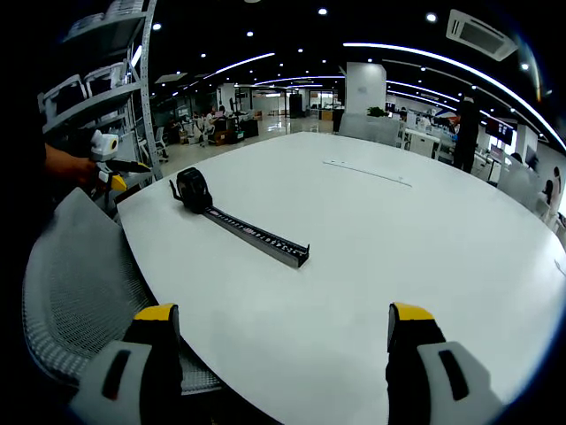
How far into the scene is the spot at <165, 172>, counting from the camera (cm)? 302.8 cm.
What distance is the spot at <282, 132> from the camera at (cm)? 452.2 cm.
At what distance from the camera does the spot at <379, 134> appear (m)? 1.108 m.
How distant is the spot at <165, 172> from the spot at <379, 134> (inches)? 141.7 in.
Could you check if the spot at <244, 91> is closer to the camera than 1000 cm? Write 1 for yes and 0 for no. 1
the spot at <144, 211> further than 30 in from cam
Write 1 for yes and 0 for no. 0
